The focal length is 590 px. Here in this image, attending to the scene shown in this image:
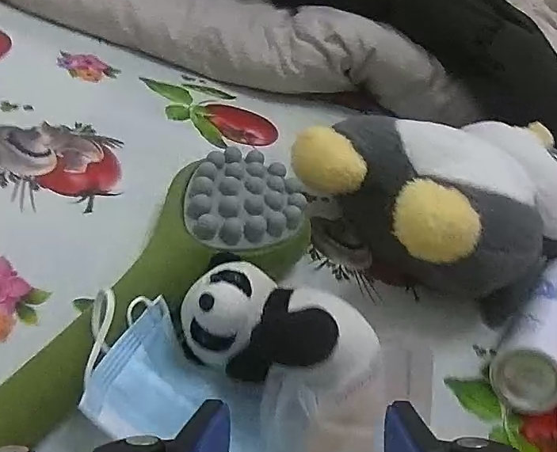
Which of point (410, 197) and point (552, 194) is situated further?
point (552, 194)

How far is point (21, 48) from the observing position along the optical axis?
468mm

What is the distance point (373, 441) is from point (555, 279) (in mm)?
267

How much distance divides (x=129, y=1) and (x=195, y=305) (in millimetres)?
372

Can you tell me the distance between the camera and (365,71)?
0.584m

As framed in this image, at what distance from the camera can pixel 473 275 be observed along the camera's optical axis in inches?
15.30

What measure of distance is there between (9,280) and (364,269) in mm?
260

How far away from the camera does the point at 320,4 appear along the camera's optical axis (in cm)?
61.3

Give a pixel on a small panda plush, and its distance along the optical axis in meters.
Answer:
(267,327), 0.275 meters

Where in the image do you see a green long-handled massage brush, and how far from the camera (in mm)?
[168, 287], 328 mm

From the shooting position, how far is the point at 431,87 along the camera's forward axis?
0.598 m

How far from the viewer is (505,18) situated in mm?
584

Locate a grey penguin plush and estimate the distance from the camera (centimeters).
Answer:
[437,224], 35.5 centimeters

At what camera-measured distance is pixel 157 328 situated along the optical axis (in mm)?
307

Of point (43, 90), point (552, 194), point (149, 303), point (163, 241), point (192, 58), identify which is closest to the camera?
point (149, 303)

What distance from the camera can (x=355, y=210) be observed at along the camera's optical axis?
1.462ft

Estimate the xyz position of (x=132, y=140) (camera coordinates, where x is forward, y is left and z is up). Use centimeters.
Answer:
(44.3, 11.2, 6.6)

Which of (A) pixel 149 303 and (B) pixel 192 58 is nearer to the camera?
(A) pixel 149 303

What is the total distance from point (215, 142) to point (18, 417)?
0.297 m

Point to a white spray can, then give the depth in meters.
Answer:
(544, 335), 0.394 meters

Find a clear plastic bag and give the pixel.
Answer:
(334, 422)

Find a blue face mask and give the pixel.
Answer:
[184,414]

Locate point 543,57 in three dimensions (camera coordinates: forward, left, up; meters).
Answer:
(0.577, -0.281, 0.187)
